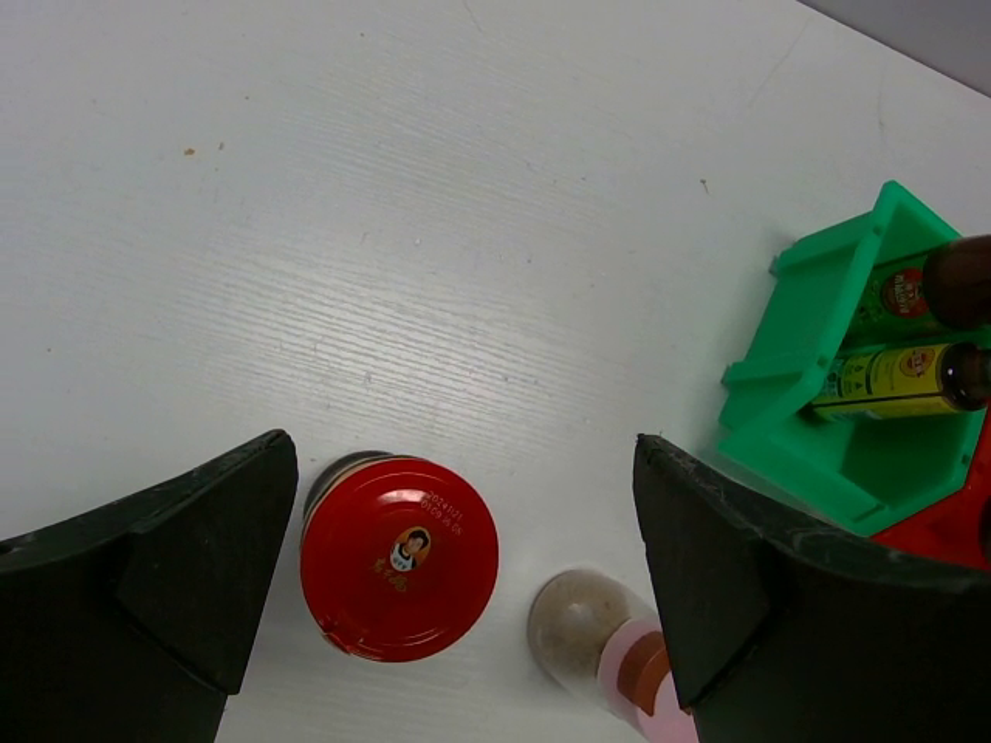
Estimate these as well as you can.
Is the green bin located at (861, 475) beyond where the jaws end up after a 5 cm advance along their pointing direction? Yes.
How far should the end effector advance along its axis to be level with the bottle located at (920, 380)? Approx. 12.3 cm.
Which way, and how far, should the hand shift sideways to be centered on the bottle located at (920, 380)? 23.8 cm right.
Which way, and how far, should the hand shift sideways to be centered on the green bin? 25.4 cm right.
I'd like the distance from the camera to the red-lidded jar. Approx. 19.7 cm.
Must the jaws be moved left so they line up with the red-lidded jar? Yes.
